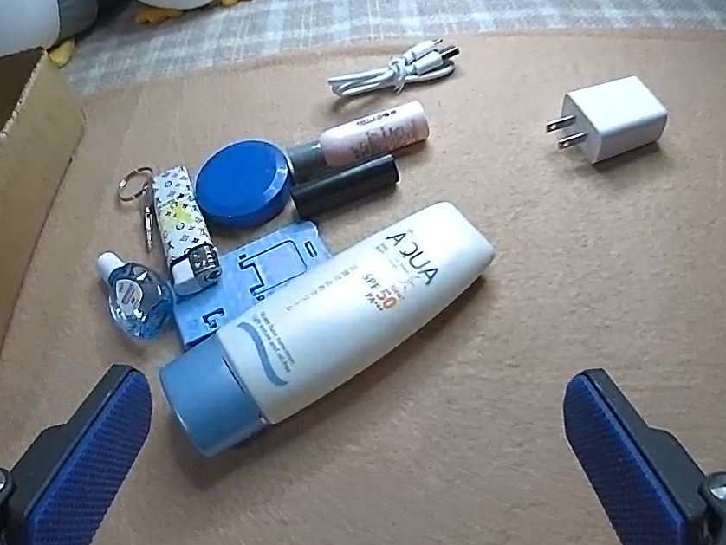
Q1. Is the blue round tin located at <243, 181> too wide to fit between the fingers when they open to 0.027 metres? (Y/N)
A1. Y

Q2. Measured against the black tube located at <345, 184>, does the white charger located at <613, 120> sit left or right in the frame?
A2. right

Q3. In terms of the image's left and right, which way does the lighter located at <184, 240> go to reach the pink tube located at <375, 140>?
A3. right

